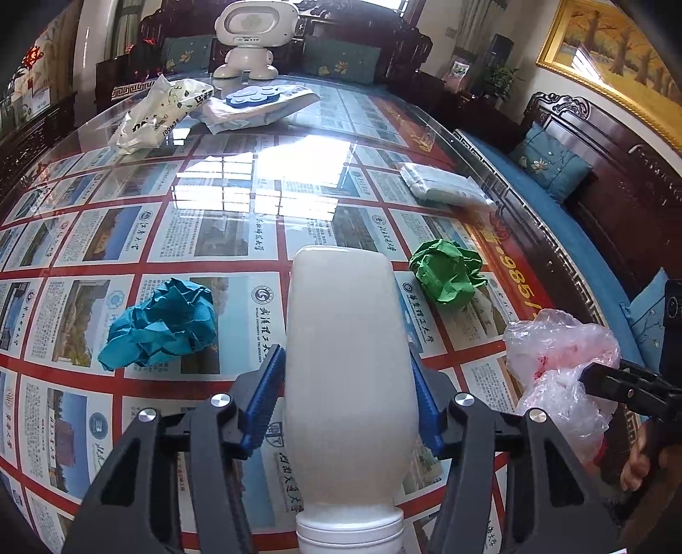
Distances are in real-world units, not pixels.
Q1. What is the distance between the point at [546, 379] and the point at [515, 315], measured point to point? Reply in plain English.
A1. Straight-line distance, the point at [546, 379] to the point at [515, 315]: 120 millimeters.

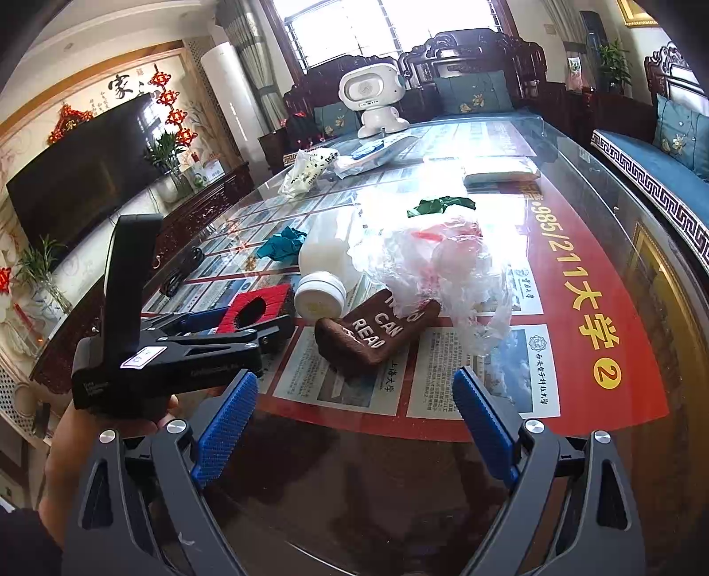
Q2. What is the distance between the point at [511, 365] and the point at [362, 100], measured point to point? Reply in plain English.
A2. Straight-line distance, the point at [511, 365] to the point at [362, 100]: 1074 millimeters.

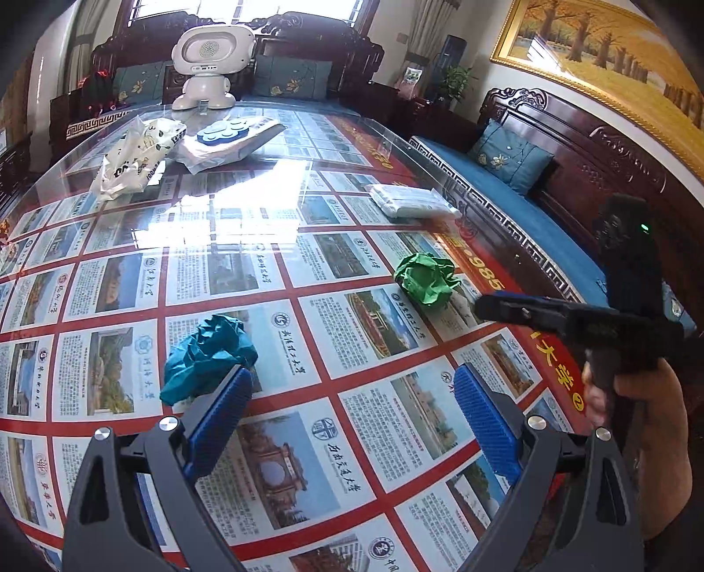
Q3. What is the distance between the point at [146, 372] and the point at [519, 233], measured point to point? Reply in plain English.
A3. Straight-line distance, the point at [146, 372] to the point at [519, 233]: 1020 millimeters.

